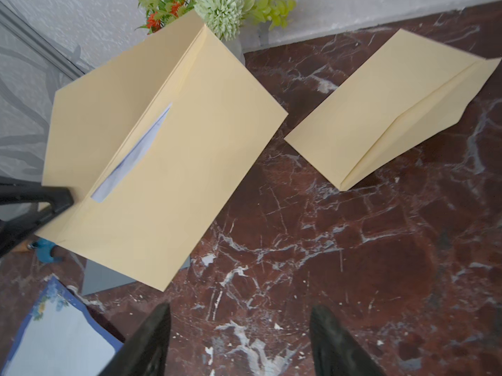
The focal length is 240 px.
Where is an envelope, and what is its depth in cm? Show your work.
Position in the image: (406, 96)
Endpoints: (322, 175), (456, 49)
Span in the image = sqrt((456 - 322)^2 + (175 - 49)^2) = 184 px
Real span ≈ 22.2 cm
Distance from the camera = focal length * real span / span in the image = 240 * 22.2 / 184 = 29.0 cm
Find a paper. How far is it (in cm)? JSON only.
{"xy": [64, 348], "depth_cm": 37.0}
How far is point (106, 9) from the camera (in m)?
0.516
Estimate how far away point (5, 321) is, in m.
0.462
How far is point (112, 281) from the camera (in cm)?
38.5
